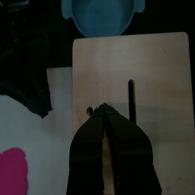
Relative to the camera, is pixel 71,152 nearer than pixel 55,142?
Answer:
yep
In this picture, how far from the camera is the wooden box at 152,68? [cm] Reply in plain English.
Answer:
Its depth is about 14.3 centimetres.
Tell me how far into the scene pixel 80,56 sits, measured from the camera. [cm] Reply in plain English.
Answer:
Pixel 80,56 sits about 14.8 centimetres away.
Is pixel 117,71 less than 35 centimetres from the camera?
Answer:
yep
